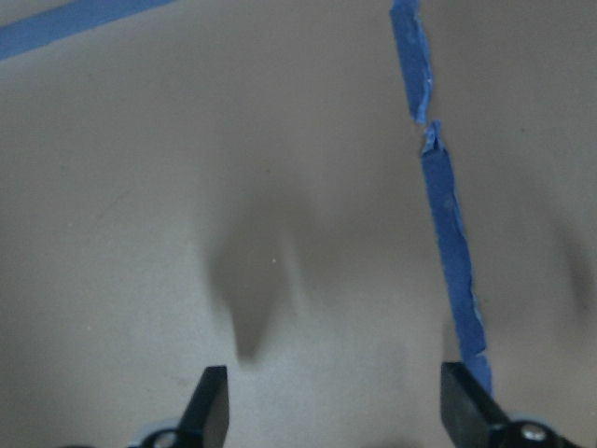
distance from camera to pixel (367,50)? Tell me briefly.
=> 13.9 cm, roughly.
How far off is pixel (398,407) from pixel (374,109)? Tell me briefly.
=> I'd say 10.7 cm.
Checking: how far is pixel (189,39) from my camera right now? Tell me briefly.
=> Its depth is about 14.2 cm.
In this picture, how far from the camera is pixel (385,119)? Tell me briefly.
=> It's roughly 14.2 cm from the lens.
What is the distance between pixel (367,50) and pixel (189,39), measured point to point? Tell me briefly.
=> That's roughly 5.8 cm.
